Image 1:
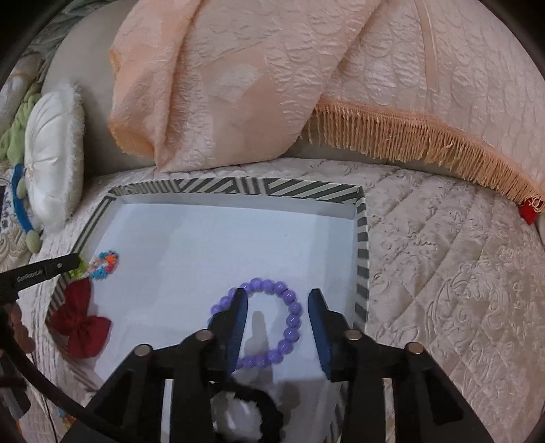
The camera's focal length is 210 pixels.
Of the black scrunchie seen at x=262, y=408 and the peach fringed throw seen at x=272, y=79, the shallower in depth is the black scrunchie.
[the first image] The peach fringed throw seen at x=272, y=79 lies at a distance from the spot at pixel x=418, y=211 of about 7.4 inches.
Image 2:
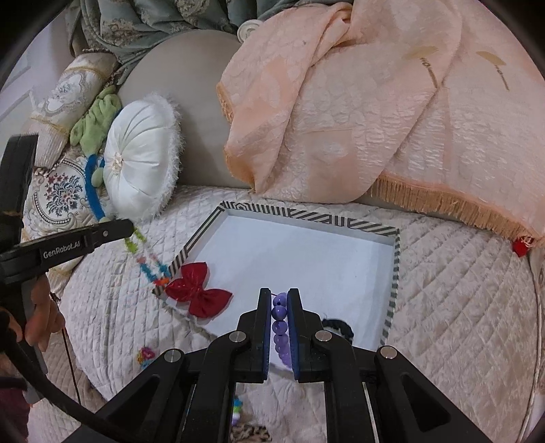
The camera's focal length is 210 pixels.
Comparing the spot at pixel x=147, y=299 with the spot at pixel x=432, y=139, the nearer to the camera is the spot at pixel x=432, y=139.
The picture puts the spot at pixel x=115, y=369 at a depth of 9.2 inches.
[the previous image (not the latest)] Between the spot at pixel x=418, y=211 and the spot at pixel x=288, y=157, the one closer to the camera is the spot at pixel x=418, y=211.
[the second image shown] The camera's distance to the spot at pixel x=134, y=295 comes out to 13.5 inches.
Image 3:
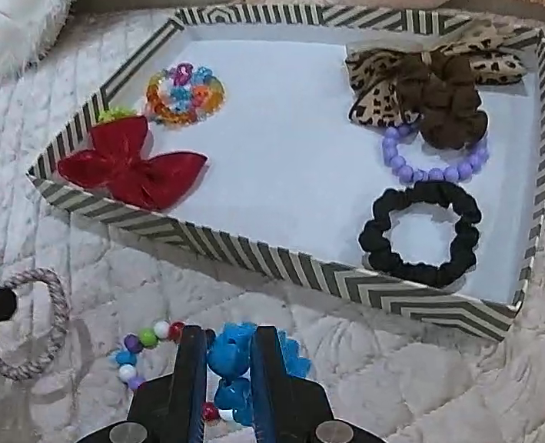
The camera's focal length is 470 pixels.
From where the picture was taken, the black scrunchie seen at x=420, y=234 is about 9.8 inches away.
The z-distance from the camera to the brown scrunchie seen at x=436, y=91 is 10.8 inches.
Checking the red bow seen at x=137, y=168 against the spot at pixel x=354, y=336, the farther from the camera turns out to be the red bow seen at x=137, y=168.
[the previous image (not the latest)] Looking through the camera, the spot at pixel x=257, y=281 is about 12.1 inches away.
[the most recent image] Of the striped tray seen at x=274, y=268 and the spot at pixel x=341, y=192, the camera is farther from the spot at pixel x=341, y=192.
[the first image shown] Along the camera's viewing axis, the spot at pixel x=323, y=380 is 4.4 inches out.
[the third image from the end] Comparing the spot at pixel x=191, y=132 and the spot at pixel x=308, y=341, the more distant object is the spot at pixel x=191, y=132.
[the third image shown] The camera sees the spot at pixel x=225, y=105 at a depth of 14.2 inches.
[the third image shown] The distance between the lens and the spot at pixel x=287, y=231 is 10.7 inches.
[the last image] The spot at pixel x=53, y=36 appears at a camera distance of 20.1 inches.
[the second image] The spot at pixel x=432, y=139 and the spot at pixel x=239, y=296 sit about 14.7 inches from each other.
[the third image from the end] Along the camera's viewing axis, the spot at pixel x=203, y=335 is 2.9 inches out.
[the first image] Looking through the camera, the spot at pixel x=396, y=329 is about 4.8 inches away.
